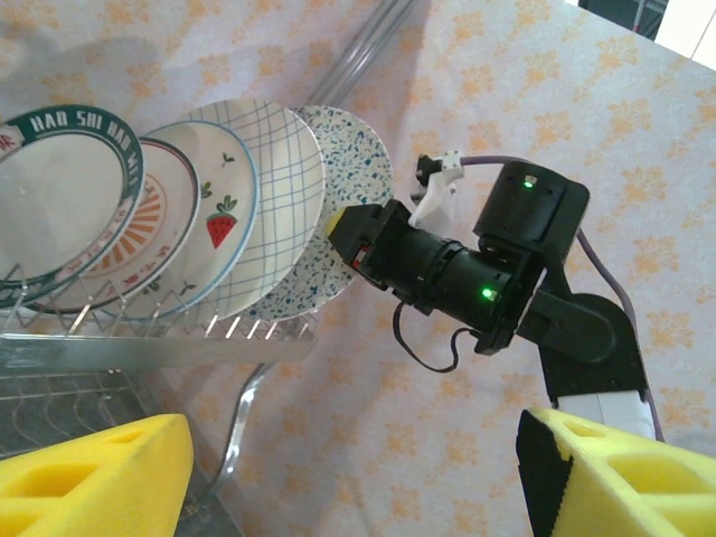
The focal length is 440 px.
Input: What is the projected distance from the fingertips to the speckled plate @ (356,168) along the approach direction? Answer in inches.
Output: ~15.5 inches
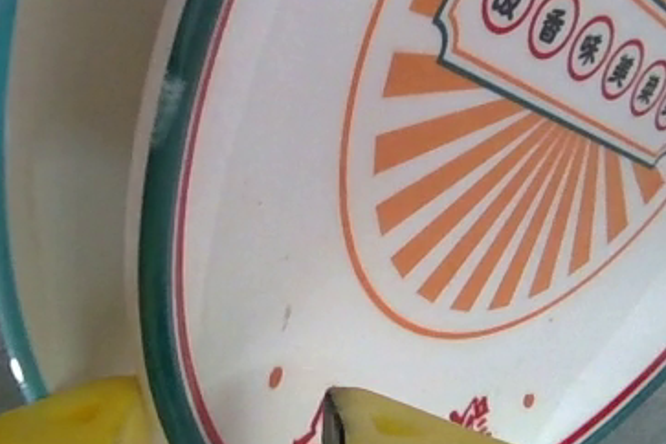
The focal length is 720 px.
Input: What is the projected distance from the fingertips to the sunburst plate @ (531,50) along the approach direction? Answer in inches.
Output: ~1.5 inches
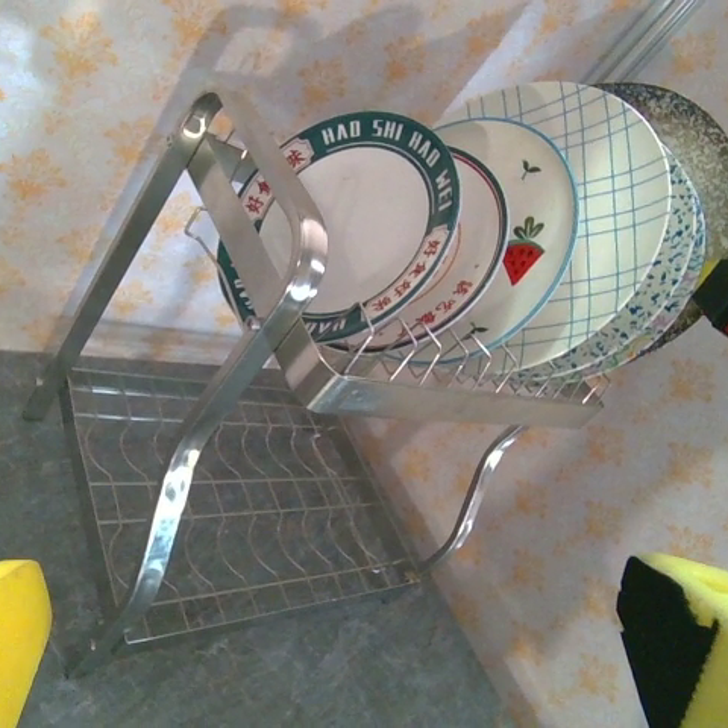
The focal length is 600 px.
Input: What is the projected distance from the fingertips to the strawberry plate @ (525,226) along the approach direction? Answer in inches.
Output: ~14.7 inches
